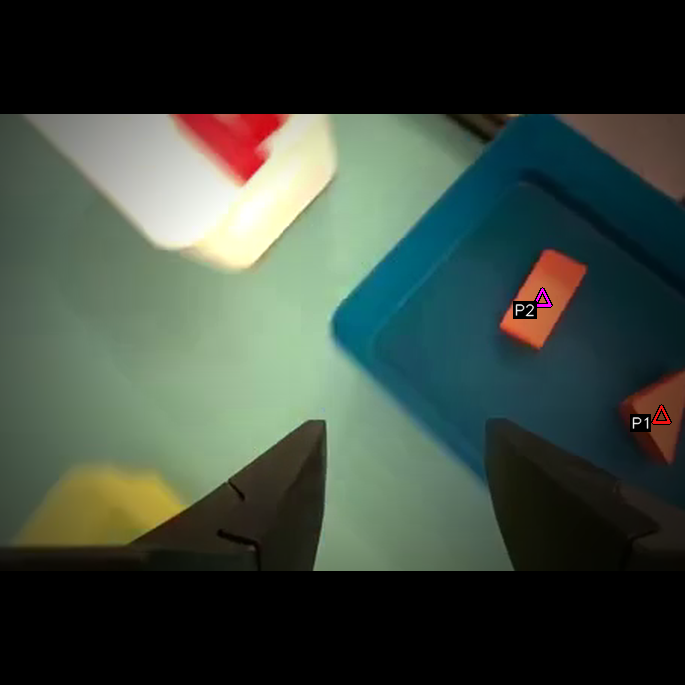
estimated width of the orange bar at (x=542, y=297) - 3.1 centimetres
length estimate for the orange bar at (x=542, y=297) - 6.5 centimetres
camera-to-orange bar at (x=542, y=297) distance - 32.5 centimetres
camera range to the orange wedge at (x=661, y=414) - 29.0 centimetres
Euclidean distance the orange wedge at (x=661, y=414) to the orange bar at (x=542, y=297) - 10.1 centimetres
